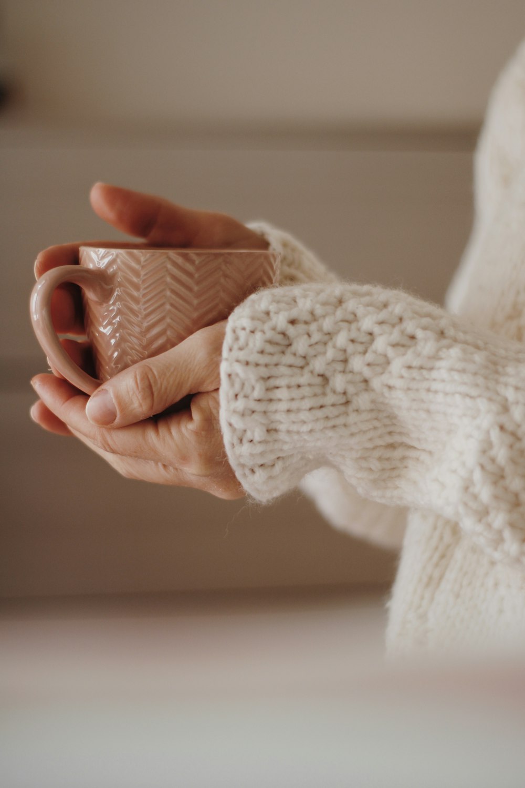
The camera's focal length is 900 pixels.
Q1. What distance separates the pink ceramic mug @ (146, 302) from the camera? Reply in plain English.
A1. Close to 16.3 inches.

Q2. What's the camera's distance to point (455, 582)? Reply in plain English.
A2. The camera is 21.1 inches from point (455, 582).

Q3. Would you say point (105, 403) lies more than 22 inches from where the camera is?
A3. nope

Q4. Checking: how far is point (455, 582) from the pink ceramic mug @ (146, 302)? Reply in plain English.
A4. Around 10.2 inches.

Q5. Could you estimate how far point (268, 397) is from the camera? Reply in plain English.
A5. About 16.2 inches from the camera.

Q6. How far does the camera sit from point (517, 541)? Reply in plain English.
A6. The depth is 16.3 inches.

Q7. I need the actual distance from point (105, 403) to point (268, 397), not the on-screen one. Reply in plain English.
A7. The distance is about 3.2 inches.

